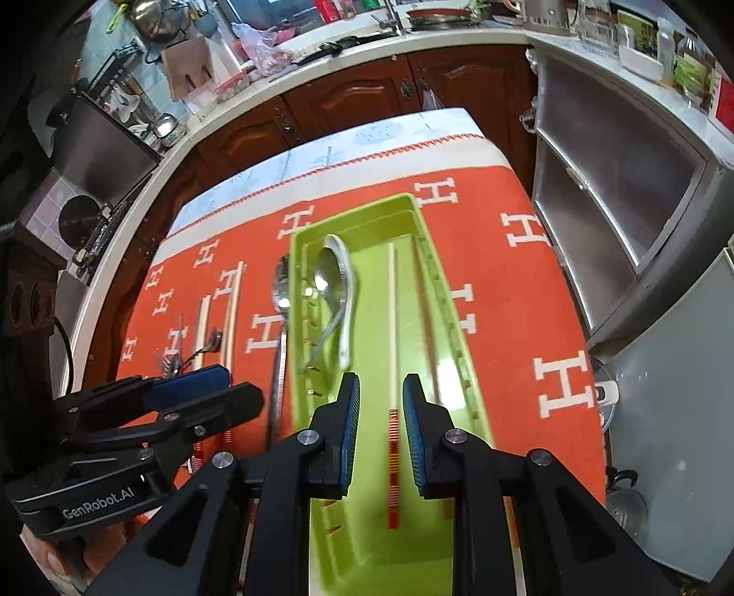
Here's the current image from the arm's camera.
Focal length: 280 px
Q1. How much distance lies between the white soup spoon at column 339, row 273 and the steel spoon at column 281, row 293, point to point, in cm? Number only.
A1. 6.5

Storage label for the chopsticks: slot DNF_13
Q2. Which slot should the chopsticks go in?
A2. Slot DNF_13

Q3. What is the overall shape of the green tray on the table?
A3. Rectangular

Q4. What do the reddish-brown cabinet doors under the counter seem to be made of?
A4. Wood

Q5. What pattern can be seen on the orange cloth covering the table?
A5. It has white H-shaped markings repeated across it.

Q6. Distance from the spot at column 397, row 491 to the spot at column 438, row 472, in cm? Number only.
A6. 12.8

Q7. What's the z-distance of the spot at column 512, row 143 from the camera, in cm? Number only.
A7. 73.6

